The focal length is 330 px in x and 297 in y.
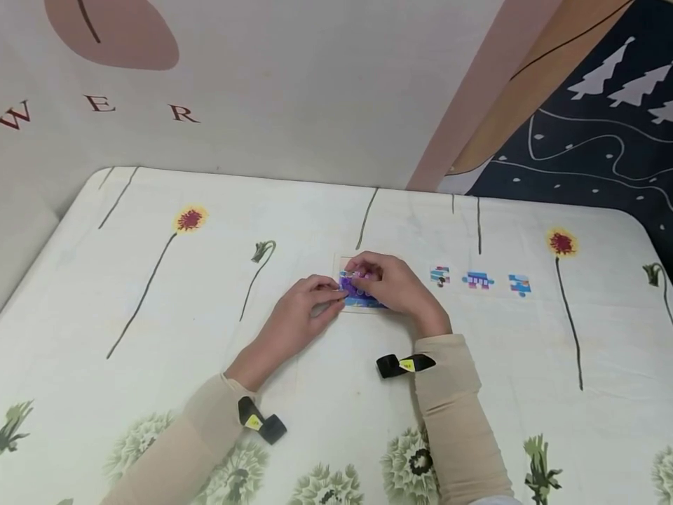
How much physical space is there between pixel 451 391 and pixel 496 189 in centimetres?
39.9

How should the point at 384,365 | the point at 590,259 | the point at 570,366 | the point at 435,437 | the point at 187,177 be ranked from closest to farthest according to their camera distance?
the point at 435,437, the point at 384,365, the point at 570,366, the point at 590,259, the point at 187,177

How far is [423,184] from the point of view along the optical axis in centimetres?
59.3

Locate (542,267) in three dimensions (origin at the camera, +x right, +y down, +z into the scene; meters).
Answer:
(0.332, 0.027, 0.539)

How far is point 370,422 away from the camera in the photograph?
0.412 meters

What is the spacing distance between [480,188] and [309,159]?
0.998 feet

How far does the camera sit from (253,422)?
0.364 meters

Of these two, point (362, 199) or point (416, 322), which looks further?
point (362, 199)

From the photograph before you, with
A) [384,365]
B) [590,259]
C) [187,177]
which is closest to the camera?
[384,365]

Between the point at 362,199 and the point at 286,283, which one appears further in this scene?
the point at 362,199

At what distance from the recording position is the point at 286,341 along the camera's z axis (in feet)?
1.334

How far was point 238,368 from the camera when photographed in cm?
39.0

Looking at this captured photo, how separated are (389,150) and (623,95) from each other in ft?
0.981

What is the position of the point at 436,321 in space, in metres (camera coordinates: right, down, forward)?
(0.120, 0.092, 0.400)

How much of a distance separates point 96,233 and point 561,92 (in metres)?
0.703

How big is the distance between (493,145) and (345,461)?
516 mm

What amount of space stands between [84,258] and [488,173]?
666 millimetres

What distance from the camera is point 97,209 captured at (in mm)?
553

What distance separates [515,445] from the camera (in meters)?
0.406

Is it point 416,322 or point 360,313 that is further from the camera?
point 360,313

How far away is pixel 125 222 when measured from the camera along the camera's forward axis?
0.542 metres

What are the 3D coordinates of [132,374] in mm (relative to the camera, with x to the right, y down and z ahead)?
(-268, 177, 428)

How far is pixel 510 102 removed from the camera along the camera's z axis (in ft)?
1.410
